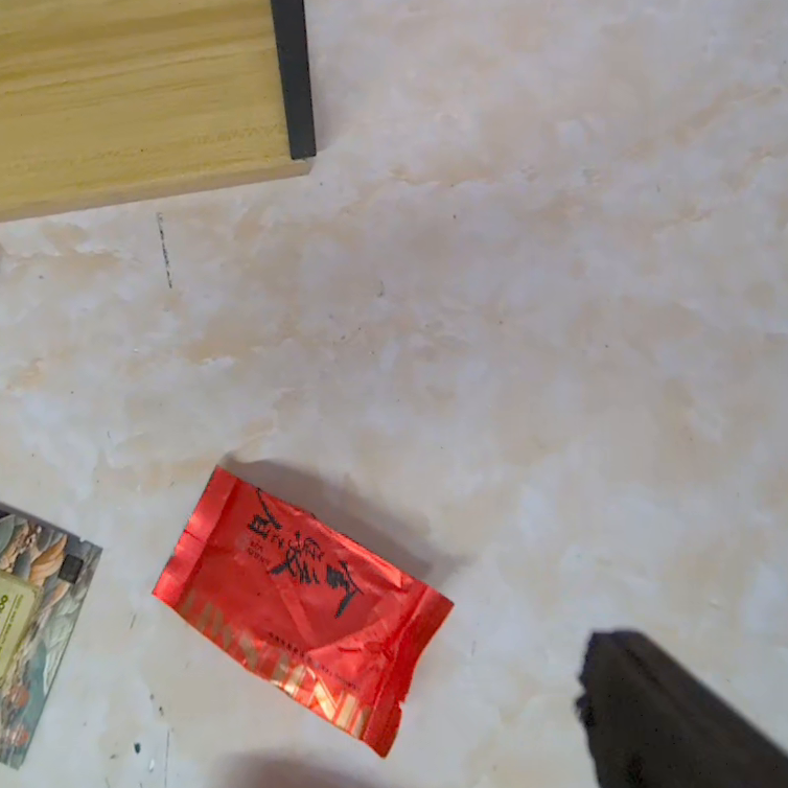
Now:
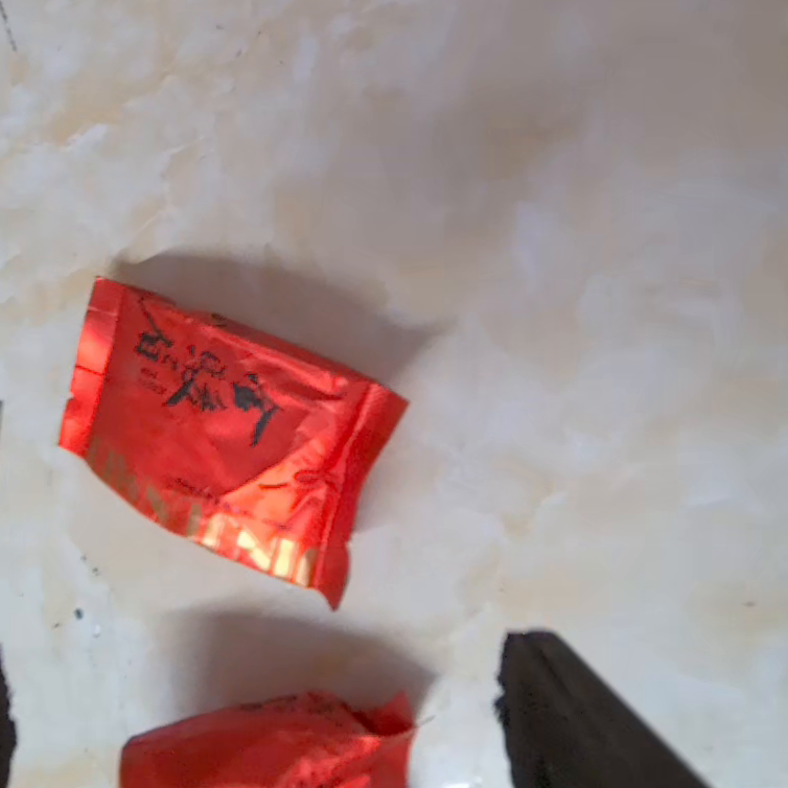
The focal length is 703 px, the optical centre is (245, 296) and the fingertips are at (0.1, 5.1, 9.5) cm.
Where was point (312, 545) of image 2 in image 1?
[369, 703]
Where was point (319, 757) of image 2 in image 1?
out of view
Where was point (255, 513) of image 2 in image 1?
[331, 669]
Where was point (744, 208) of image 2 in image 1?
[663, 522]
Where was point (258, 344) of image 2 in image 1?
[349, 540]
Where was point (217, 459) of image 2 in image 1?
[306, 622]
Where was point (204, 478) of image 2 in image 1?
[293, 635]
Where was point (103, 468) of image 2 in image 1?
[196, 617]
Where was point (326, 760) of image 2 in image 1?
out of view
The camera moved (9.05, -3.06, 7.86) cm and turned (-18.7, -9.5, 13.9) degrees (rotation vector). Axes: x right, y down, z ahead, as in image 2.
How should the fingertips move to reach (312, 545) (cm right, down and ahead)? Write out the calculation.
In image 1: (369, 703)
Lens distortion: small
With the camera's turn undone = (369, 703) rotated by (18.7, 9.5, -13.9) degrees = (535, 401)
Parallax in x = 535 - 312 = 223 px
Pixels from centre = 535 - 245 = 290 px
Depth = (focal length * move right - pixels from centre * move ahead) / parallax = (703 * 9.05 - 290 * 7.86) / 223 = (6362.15 - 2279.4) / 223 = 4082.75 / 223 = 18.3 cm
Right of the camera ~ 1.8 cm
Down from the camera ~ 6.0 cm
From the fingertips = (right, down, depth) - fingertips = (1.8, 6.0, 18.3) - (0.1, 5.1, 9.5) = (1.7, 0.9, 8.8) cm
Would the fingertips close on that exact spot? no
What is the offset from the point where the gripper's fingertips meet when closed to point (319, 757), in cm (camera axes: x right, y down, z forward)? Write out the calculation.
In image 1: out of view, so can't triangulate
Depth by eye ~ 17.2 cm
Right of the camera ~ 1.8 cm
Down from the camera ~ 10.5 cm
From the fingertips = (right, down, depth) - fingertips = (1.8, 10.5, 17.2) - (0.1, 5.1, 9.5) = (1.7, 5.4, 7.7) cm
Would the fingertips close on that exact spot? no
